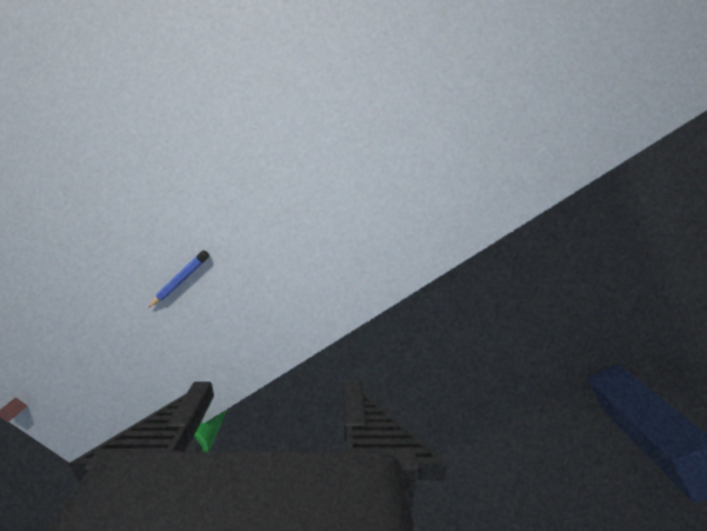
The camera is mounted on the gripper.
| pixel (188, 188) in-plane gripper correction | 12.7 centimeters to the left; 6.8 centimeters up. |
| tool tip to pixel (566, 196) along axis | 21.9 centimeters. |
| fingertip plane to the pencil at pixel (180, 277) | 21.6 centimeters. |
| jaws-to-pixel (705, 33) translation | 33.6 centimeters to the right; 19.6 centimeters up; 21.4 centimeters forward. |
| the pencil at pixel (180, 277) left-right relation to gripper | Left. |
